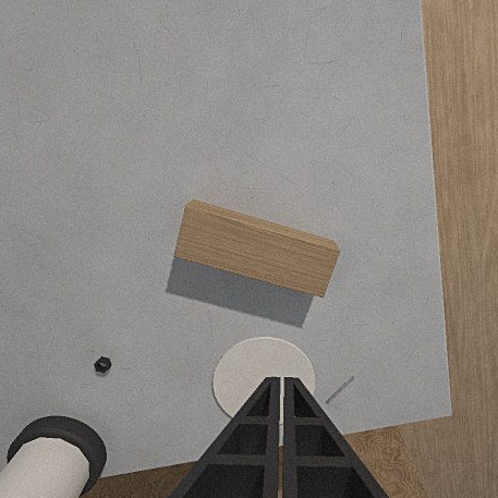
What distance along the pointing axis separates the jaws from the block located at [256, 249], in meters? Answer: 0.205 meters
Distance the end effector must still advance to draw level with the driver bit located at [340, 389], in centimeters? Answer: 23.7 centimeters
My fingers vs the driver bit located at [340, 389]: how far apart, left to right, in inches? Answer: right: 2.2 inches
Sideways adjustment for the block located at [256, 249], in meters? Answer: left: 0.023 meters
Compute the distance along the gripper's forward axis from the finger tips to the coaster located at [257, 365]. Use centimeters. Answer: 23.4 centimeters
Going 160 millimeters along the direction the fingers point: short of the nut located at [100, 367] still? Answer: yes
